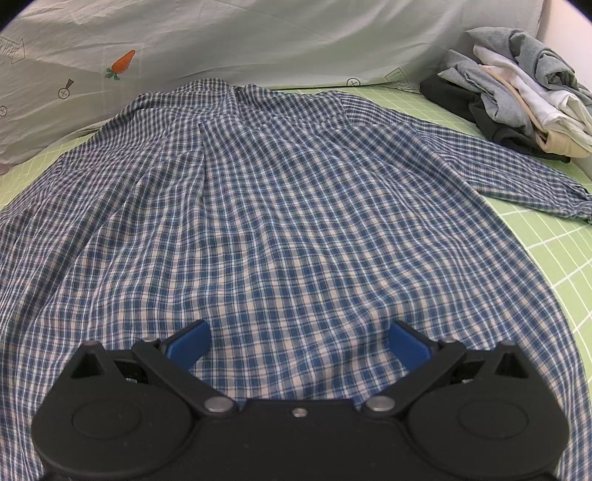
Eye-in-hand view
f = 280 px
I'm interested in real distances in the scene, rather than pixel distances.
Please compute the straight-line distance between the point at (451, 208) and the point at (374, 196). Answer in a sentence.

I'd say 76mm.

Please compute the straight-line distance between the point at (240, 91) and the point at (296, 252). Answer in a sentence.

I'd say 318mm.

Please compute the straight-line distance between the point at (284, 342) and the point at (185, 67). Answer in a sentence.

I'd say 484mm.

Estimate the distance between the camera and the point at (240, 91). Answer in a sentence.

I'd estimate 353mm.

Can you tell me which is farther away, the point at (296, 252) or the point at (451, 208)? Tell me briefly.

Looks like the point at (451, 208).

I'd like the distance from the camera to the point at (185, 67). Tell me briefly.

Looks like 368mm.

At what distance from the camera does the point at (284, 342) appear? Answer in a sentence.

It's about 136mm away.

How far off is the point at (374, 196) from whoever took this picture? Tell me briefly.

208mm, roughly.

